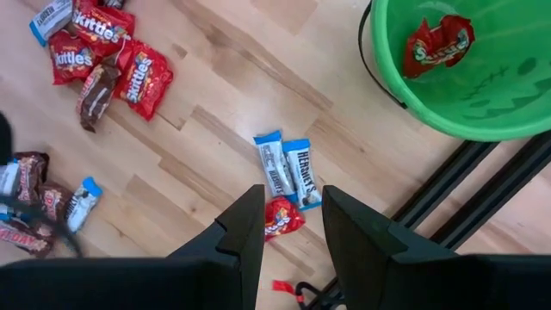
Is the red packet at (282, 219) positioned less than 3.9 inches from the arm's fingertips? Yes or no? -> No.
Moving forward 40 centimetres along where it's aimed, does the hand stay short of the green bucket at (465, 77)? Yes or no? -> No.
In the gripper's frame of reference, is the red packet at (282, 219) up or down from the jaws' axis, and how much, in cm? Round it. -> Down by 14 centimetres.
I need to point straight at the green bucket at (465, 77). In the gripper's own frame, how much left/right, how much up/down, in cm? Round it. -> Right by 19 centimetres / up by 3 centimetres.
